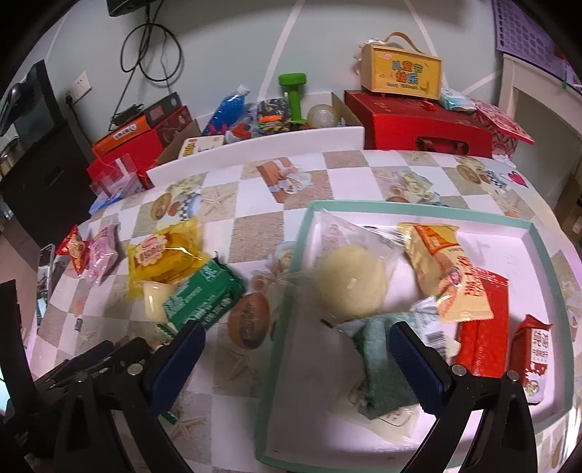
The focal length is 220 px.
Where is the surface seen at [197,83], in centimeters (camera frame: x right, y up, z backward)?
(-27.6, 49.1, -44.7)

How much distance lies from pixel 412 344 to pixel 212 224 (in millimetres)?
252

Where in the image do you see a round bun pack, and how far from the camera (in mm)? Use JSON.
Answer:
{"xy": [349, 284], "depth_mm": 152}

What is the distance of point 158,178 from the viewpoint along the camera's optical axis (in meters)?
0.357

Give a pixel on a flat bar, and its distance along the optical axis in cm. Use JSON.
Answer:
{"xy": [481, 328], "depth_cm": 12.9}

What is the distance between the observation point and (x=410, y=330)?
0.298ft

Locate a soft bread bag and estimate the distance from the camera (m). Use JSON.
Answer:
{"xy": [164, 255], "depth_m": 0.199}

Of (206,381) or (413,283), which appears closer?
(206,381)

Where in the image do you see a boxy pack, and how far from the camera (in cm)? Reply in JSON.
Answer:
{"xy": [204, 298], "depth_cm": 17.9}

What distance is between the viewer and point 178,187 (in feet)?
1.027

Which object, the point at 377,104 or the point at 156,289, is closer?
the point at 156,289

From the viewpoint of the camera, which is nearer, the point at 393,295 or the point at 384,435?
the point at 384,435

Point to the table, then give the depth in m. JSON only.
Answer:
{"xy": [255, 233], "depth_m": 0.249}

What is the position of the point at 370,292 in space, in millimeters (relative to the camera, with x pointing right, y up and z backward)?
(53, -25, -150)

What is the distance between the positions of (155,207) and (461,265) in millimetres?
393

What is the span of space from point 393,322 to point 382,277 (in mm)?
42

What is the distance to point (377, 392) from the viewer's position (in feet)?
0.323

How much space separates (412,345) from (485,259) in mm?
183

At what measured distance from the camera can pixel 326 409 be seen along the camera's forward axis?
0.435ft

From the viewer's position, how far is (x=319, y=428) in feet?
0.408

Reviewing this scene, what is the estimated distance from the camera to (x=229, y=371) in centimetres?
16.0

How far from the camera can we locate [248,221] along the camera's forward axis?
25.9 cm

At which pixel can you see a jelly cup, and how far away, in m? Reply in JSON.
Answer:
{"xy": [153, 300], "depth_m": 0.179}
